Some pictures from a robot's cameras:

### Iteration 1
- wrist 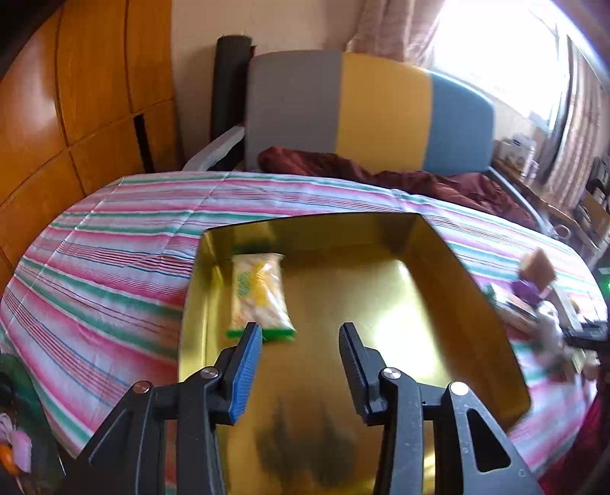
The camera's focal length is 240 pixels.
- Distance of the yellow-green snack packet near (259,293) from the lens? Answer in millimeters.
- 215 millimetres.

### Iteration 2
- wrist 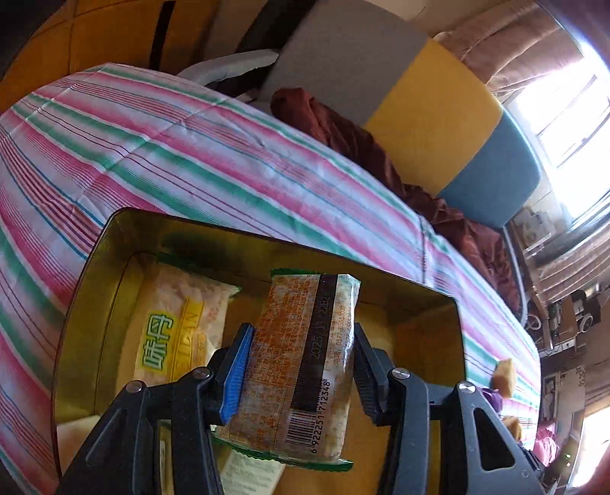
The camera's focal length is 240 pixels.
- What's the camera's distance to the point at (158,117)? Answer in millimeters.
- 202 millimetres.

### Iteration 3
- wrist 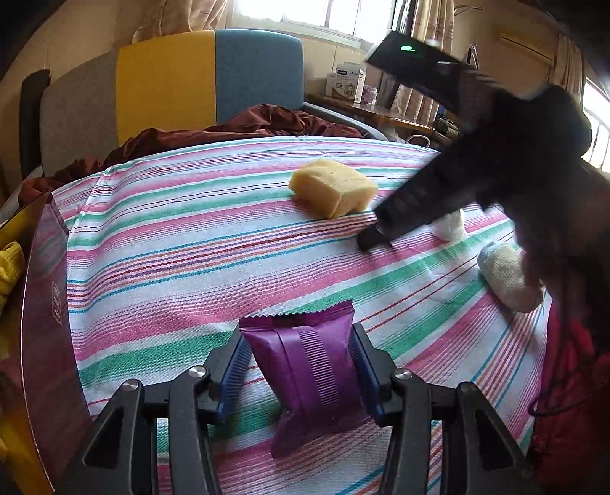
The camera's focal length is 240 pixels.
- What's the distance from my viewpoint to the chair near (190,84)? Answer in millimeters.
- 567 millimetres.
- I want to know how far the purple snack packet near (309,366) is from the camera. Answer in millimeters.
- 81 millimetres.
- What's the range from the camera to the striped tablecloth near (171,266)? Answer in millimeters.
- 145 millimetres.
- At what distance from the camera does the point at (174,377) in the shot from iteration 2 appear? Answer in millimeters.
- 99 millimetres.
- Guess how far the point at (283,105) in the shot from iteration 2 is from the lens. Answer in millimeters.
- 305 millimetres.
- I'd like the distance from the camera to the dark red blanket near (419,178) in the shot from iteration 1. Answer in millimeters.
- 431 millimetres.
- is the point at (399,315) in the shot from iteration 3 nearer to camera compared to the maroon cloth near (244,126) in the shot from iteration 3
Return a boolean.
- True
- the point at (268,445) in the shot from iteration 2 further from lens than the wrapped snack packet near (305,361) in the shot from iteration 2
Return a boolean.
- False
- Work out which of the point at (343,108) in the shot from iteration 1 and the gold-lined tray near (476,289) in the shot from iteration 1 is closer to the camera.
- The gold-lined tray near (476,289) in the shot from iteration 1.
